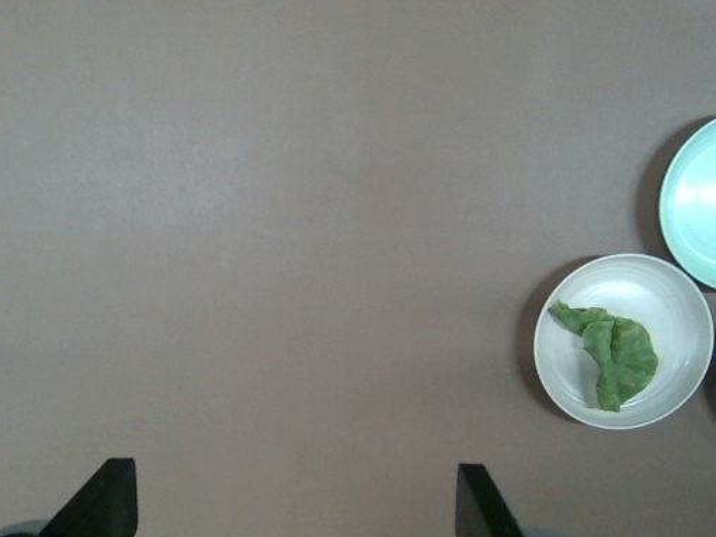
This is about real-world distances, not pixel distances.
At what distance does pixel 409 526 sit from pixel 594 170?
1.532ft

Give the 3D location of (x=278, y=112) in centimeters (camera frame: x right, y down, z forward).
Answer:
(-8.9, -17.3, 60.5)

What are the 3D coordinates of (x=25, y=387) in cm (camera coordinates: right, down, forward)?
(-39.5, 14.2, 62.0)

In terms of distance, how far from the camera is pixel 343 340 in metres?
0.627

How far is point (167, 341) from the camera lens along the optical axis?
2.039 ft

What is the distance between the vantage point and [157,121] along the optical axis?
602 millimetres

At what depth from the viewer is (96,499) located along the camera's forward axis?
0.398ft

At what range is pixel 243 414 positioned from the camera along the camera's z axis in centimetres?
63.1

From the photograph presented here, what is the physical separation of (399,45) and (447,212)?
7.48 inches

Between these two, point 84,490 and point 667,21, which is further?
point 667,21

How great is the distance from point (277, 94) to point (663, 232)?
1.463 feet

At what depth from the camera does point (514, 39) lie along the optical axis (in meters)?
0.607

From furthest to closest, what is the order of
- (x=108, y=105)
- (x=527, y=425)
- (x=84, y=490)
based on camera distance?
(x=527, y=425) > (x=108, y=105) > (x=84, y=490)

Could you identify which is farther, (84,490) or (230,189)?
(230,189)

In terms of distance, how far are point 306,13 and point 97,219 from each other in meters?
0.328

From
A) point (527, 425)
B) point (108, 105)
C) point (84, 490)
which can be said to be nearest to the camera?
point (84, 490)

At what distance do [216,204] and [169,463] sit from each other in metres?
0.315

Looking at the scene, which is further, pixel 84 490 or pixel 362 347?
pixel 362 347

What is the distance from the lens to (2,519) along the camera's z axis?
2.072 feet

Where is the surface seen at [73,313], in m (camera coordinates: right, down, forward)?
(-0.332, 0.052, 0.615)

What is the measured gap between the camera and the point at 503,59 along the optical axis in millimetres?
608

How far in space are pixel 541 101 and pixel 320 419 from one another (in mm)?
438

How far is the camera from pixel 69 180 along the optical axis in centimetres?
60.3
